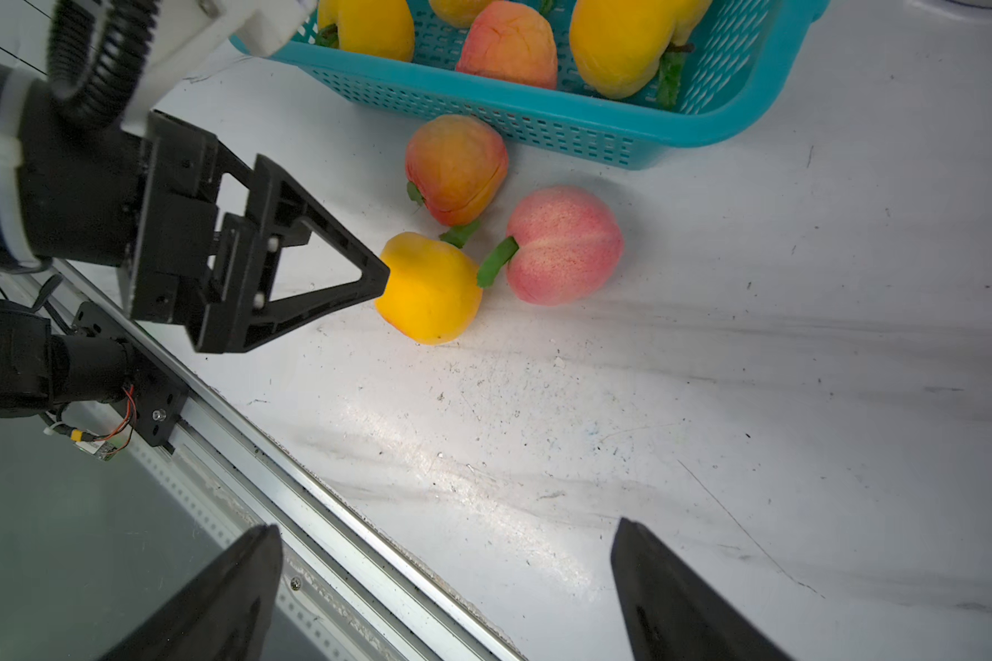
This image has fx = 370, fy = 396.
In the end effector frame, what up/down move lines me up with the reddish peach seen at (508, 49)? Answer: 13.4 centimeters up.
In the end effector frame, what up/down move lines me up with the turquoise basket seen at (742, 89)? Answer: 10.5 centimeters up.
In the end effector frame, what up/down move lines me up with the yellow-orange round toy peach seen at (456, 151)? Answer: 7.8 centimeters up.
In the end effector frame, what up/down move lines me up with the green leaf seen at (504, 251)? Answer: 2.6 centimeters up.
